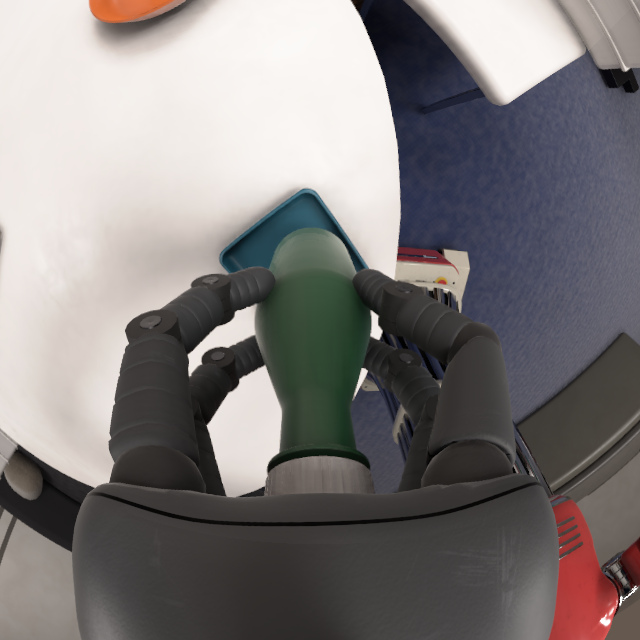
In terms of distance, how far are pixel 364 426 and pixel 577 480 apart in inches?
62.51

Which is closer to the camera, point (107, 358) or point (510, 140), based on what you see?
point (107, 358)

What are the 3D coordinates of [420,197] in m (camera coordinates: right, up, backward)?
(0.363, 0.443, -0.925)

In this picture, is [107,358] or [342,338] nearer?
[342,338]

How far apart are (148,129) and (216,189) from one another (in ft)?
0.29

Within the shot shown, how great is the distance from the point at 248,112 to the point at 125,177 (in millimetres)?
127

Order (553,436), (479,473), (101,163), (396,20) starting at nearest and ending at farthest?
(479,473)
(101,163)
(396,20)
(553,436)

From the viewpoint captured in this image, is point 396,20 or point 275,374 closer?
point 275,374

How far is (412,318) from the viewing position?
0.09 metres

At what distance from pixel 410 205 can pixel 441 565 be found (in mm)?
1066

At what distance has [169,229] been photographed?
0.23 meters

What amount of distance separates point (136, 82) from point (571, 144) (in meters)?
1.54

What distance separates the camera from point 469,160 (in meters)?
0.84

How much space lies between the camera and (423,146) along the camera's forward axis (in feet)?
2.71

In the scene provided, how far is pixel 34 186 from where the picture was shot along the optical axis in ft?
0.58

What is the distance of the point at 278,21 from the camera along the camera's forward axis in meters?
0.14

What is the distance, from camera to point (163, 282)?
25.3 centimetres

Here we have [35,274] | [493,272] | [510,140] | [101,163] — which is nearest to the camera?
[101,163]

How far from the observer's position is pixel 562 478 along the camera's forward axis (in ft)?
3.86

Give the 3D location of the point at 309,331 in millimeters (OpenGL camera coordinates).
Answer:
(-4, -4, -97)

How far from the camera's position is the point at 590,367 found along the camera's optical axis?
1.44 meters

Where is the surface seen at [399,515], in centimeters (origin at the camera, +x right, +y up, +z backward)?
(1.0, -2.5, -3.0)

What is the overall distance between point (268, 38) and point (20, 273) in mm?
402
